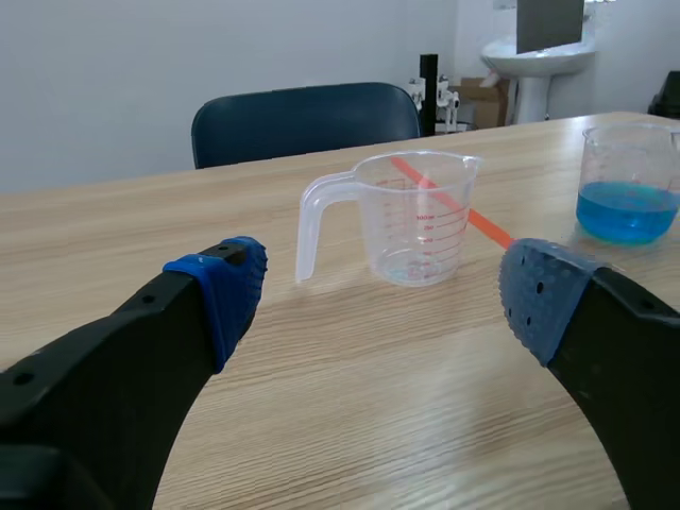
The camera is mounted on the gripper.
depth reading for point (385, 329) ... 29 centimeters
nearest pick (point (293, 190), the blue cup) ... the blue cup
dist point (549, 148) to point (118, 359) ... 69 centimeters
